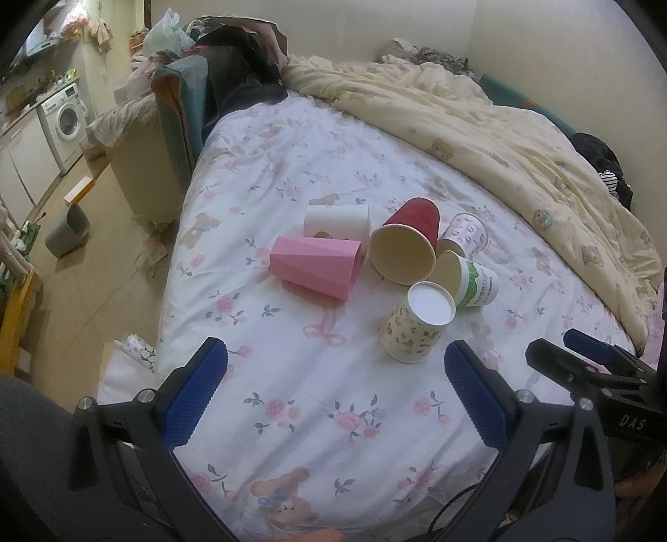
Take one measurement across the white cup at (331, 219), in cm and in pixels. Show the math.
True span ≈ 8.4 cm
Endpoints: (306, 212), (371, 231)
Span in pixels = √((371 - 306)² + (231 - 212)²) = 68 px
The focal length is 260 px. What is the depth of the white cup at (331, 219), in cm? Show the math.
Depth = focal length × true span / span in pixels = 260 × 8.4 / 68 = 32.1 cm
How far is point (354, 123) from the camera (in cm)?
62.3
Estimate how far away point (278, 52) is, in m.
0.855
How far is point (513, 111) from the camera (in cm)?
68.5
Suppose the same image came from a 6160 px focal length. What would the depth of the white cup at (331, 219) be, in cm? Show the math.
Depth = focal length × true span / span in pixels = 6160 × 8.4 / 68 = 760.9 cm
